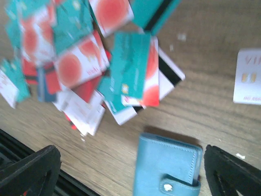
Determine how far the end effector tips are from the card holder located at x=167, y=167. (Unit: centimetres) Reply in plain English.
From the end effector fingertips to the card holder located at x=167, y=167 it is 11.5 cm.

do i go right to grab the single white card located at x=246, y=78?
Yep

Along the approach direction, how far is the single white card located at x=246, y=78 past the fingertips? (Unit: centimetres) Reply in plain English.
For the fingertips to be even with the single white card located at x=246, y=78, the arm must advance 8.2 cm.

